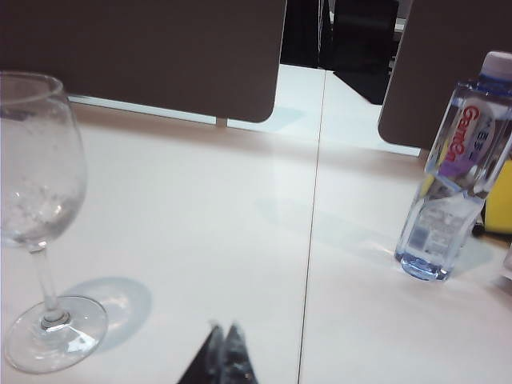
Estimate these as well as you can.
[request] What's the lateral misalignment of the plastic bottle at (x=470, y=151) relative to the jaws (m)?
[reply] 0.188 m right
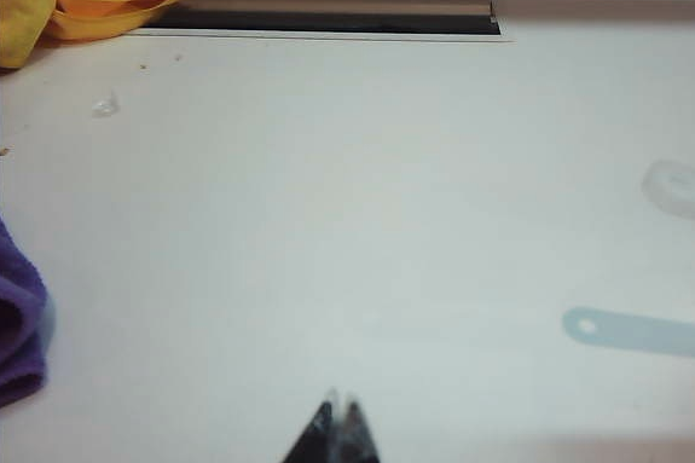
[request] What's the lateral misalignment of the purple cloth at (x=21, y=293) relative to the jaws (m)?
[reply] 0.151 m left
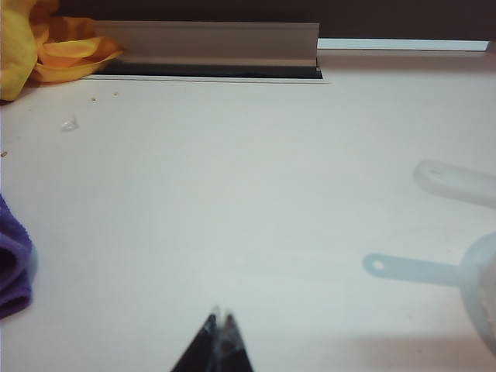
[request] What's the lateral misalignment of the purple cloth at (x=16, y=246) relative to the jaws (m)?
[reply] 0.151 m left
